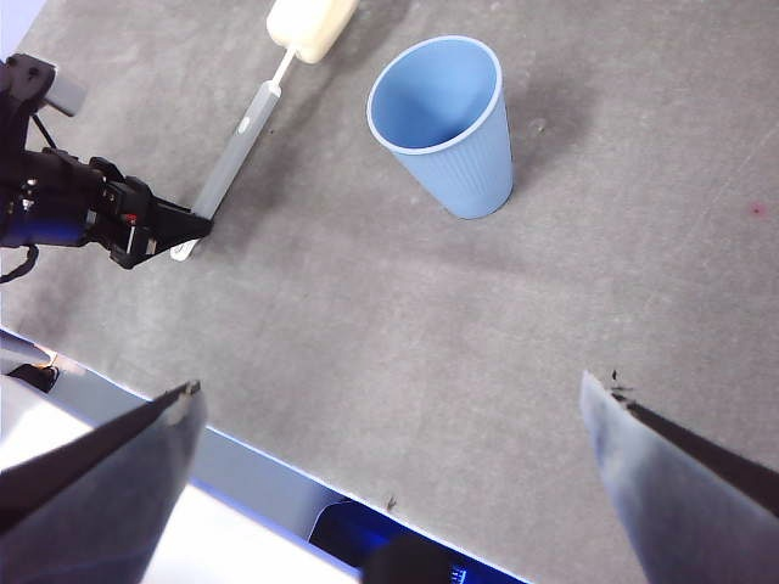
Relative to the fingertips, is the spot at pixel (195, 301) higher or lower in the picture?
higher
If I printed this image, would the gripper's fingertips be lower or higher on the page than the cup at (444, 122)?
lower
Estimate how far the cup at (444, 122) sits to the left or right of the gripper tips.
3.4 centimetres to the right
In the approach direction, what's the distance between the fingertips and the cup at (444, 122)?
30.1 centimetres
